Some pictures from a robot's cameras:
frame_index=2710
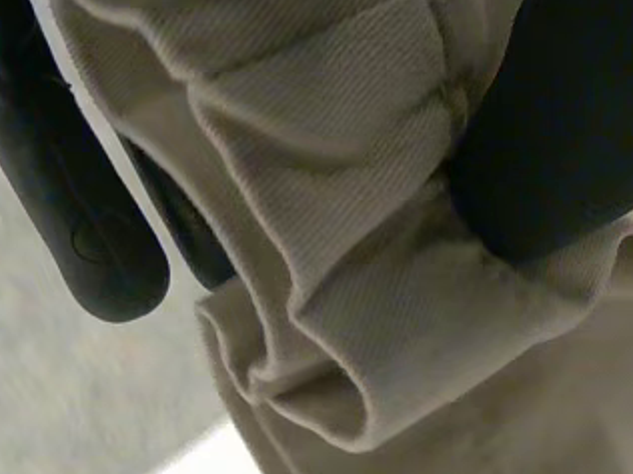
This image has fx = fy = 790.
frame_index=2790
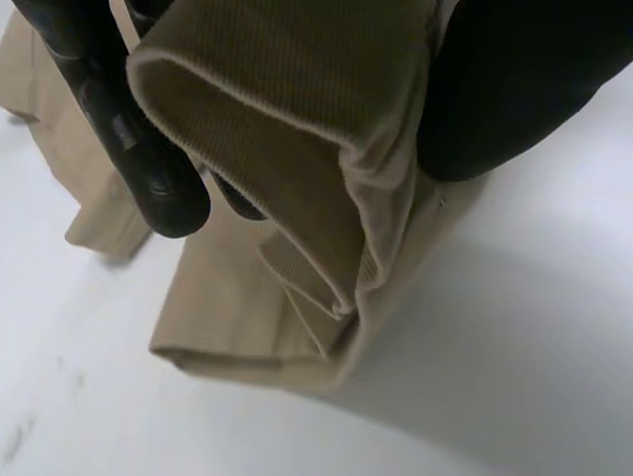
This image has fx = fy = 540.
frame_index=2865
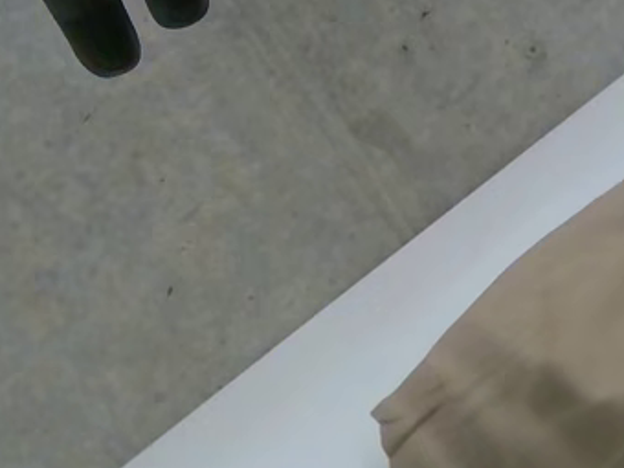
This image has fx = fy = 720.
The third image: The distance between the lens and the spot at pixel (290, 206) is 0.672 m.
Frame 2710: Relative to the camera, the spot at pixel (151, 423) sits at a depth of 0.743 m.
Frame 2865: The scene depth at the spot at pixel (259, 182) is 0.666 m.
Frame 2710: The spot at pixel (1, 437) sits 0.697 m from the camera.
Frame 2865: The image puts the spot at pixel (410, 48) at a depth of 0.682 m.
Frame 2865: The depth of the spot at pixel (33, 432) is 0.646 m.
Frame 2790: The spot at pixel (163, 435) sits 0.268 m from the camera.
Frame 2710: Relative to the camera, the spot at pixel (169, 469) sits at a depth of 0.732 m.
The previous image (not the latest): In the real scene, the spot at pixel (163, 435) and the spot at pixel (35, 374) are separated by 0.107 m, point to point.
